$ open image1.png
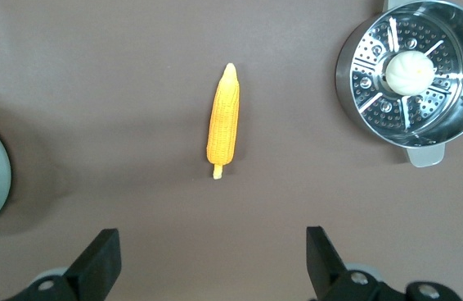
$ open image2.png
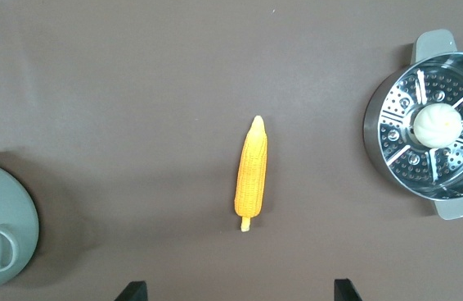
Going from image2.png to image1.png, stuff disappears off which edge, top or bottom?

top

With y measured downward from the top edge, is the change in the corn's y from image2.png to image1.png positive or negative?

negative

